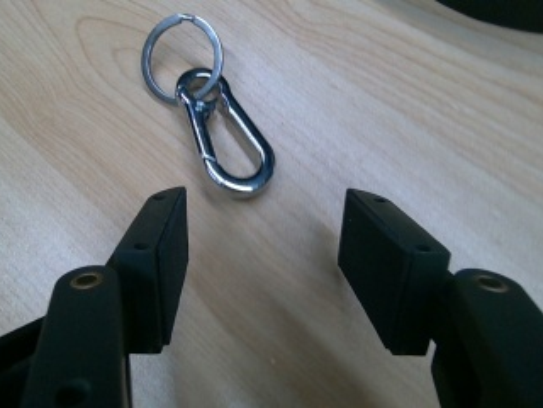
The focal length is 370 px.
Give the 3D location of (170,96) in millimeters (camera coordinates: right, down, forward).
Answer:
(-36, -38, 126)

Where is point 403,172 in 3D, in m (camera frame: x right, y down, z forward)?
(0.042, -0.010, 0.124)

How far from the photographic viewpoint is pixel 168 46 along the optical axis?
13.3 cm

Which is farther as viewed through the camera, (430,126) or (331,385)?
(430,126)

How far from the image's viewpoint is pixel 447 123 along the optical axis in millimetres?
129

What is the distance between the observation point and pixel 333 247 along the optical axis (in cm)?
11.6

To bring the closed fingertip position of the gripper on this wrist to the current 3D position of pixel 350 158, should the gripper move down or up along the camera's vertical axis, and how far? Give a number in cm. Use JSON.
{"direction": "up", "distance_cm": 2.3}

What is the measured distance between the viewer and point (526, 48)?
138 mm

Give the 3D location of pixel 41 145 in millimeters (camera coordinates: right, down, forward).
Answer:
(-80, -20, 120)

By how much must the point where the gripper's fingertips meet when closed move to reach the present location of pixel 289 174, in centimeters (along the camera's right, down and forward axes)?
(0.8, -1.8, 0.9)

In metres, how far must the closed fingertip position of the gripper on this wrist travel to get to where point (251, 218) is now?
0.007

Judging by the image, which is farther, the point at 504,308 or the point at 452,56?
the point at 452,56

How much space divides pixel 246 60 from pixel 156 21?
0.127ft

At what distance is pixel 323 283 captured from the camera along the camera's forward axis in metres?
0.11

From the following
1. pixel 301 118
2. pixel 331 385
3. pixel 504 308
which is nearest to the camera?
pixel 504 308

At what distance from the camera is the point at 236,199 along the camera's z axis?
4.67 inches

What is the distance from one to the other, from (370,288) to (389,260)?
0.01m

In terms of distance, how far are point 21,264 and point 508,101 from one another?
16.9cm

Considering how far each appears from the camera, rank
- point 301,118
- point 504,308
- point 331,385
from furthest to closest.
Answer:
point 301,118
point 331,385
point 504,308

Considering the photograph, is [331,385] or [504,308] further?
[331,385]

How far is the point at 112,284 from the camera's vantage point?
0.06 meters

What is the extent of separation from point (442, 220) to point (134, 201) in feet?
0.32

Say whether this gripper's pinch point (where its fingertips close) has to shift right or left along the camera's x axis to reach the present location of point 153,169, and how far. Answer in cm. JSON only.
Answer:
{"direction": "left", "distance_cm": 3.7}

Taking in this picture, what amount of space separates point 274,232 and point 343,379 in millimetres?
46

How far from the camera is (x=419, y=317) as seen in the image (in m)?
0.08

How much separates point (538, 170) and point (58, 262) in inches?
6.12

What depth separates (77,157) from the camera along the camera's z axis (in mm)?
120
